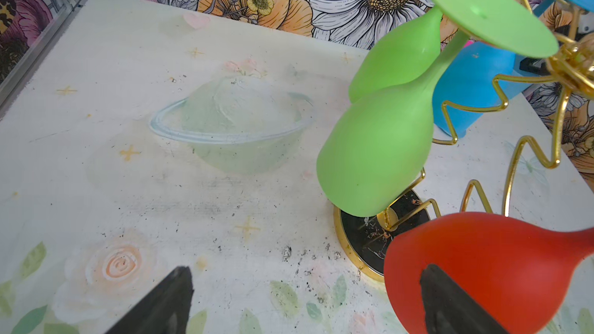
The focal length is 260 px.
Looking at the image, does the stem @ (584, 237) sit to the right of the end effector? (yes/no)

yes

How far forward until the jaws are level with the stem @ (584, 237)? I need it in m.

around 0.029 m

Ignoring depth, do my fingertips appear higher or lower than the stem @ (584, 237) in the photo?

lower

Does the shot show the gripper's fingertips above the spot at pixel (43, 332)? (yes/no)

yes

